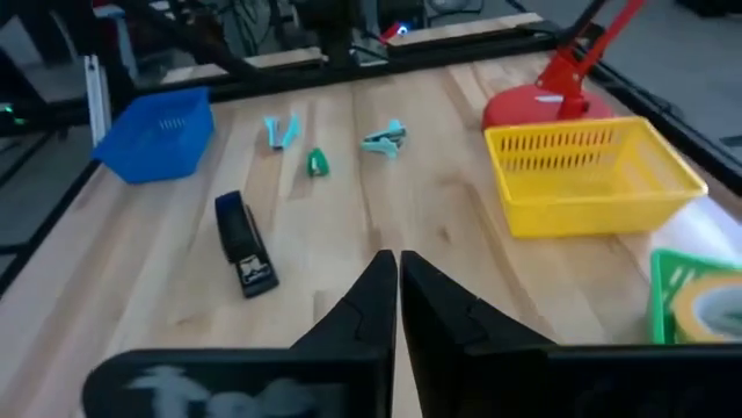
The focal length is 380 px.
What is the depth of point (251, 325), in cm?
31.6
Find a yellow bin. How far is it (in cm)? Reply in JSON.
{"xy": [594, 175], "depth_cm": 39.5}
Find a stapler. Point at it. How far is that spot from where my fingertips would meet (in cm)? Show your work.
Where the fingertips would meet: pixel (406, 271), depth ≈ 10.9 cm
Stapler: pixel (244, 245), depth ≈ 31.3 cm
Ahead = object depth - fingertip depth = 31.3 - 10.9 = 20.4 cm
Right of the fingertips ≈ -11.5 cm
Down from the fingertips ≈ 1.3 cm
Straight-line distance = √(ahead² + right² + down²) = √(20.4² + (-11.5)² + 1.3²) = 23.5 cm
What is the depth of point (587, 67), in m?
0.39
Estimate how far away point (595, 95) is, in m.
0.45
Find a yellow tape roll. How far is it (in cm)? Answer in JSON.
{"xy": [707, 302], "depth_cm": 22.8}
